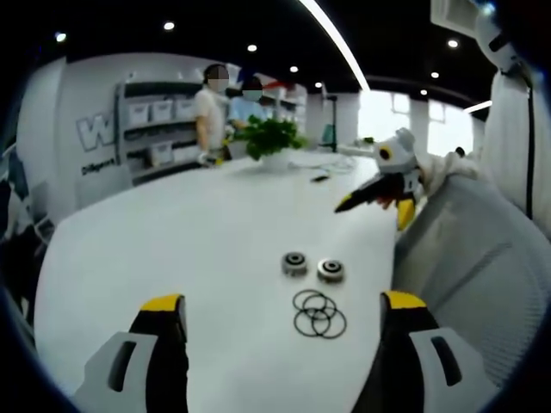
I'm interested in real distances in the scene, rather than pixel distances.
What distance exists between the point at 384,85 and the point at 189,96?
4926 mm

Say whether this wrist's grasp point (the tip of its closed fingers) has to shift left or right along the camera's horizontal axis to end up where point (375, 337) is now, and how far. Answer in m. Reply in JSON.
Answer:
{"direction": "right", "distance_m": 0.110}

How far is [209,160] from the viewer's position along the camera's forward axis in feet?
3.796

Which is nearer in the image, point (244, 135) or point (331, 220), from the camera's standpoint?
point (331, 220)

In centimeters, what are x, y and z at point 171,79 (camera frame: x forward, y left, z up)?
(146.8, 128.1, 157.2)

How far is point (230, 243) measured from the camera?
1.139 feet

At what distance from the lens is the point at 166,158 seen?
79.08 inches

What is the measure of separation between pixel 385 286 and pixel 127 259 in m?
0.476

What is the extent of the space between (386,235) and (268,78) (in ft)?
14.599

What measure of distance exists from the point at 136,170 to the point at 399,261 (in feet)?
9.200

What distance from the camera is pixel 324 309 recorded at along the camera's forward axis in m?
0.207

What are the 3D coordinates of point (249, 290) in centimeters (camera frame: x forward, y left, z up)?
(24.0, 4.3, -11.1)

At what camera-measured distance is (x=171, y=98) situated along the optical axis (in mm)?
1921

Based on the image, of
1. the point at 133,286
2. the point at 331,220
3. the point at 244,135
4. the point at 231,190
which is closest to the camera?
the point at 133,286

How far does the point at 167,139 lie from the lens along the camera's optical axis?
218.8 cm

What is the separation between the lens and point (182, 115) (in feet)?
5.958

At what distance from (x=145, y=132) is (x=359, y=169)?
2556 millimetres

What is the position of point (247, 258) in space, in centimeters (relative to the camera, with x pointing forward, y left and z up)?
(30.7, 5.6, -8.1)

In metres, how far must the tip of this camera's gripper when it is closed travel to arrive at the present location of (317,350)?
0.105

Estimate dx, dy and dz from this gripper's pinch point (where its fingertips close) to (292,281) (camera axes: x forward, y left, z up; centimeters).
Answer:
(14.1, -1.5, -4.5)

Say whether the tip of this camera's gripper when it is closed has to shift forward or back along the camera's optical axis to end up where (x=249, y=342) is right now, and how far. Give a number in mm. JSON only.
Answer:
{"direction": "forward", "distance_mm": 49}

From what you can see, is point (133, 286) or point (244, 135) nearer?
point (133, 286)

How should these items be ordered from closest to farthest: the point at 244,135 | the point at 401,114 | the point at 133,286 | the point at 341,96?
the point at 133,286 < the point at 244,135 < the point at 401,114 < the point at 341,96

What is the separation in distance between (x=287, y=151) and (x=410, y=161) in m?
0.744

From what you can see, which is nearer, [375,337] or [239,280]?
[375,337]

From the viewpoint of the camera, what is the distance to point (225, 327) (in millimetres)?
180

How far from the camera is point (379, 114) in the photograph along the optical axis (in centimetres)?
404.5
